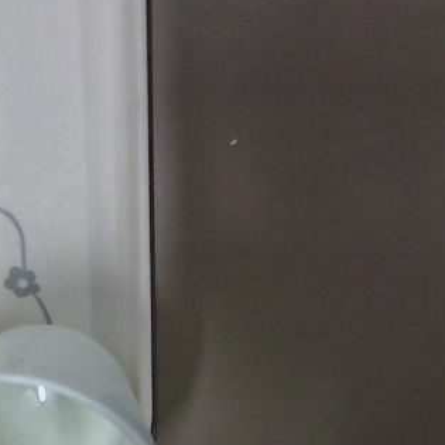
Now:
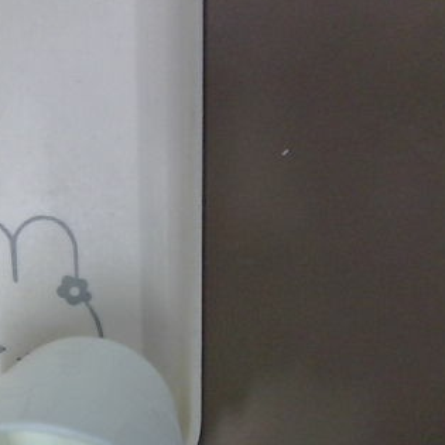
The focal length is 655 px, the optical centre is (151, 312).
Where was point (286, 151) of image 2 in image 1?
[234, 141]
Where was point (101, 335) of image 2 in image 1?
[50, 328]
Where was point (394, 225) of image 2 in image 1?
[345, 214]
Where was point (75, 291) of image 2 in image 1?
[23, 283]
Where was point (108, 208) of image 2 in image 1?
[55, 198]
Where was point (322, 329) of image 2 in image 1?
[275, 320]
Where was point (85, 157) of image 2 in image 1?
[31, 145]
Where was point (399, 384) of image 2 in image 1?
[352, 375]
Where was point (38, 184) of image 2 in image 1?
out of view
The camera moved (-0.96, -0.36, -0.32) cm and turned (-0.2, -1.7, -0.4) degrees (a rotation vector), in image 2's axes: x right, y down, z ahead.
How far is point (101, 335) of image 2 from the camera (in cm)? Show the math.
Same point in image 1: (50, 328)
Lens distortion: small
Without the rotation = (50, 328) rotated by (0.2, 1.7, 0.4) degrees = (70, 325)
Parallax in x = 70 - 101 = -31 px
Pixels from centre = 70 - 151 = -81 px
Depth = (focal length * move right - pixels from centre * move ahead) / parallax = (655 * (-0.96) - (-81) * (-0.32)) / (-31) = (-628.8 - 25.92) / (-31) = -654.72 / (-31) = 21.1 cm
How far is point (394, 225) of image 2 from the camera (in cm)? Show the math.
Same point in image 1: (345, 214)
Lens distortion: small
Without the rotation = (345, 214) rotated by (0.2, 1.7, 0.4) degrees = (367, 212)
Parallax in x = 367 - 394 = -27 px
Pixels from centre = 367 - 151 = 216 px
Depth = (focal length * move right - pixels from centre * move ahead) / parallax = (655 * (-0.96) - 216 * (-0.32)) / (-27) = (-628.8 - (-69.12)) / (-27) = -559.68 / (-27) = 20.7 cm
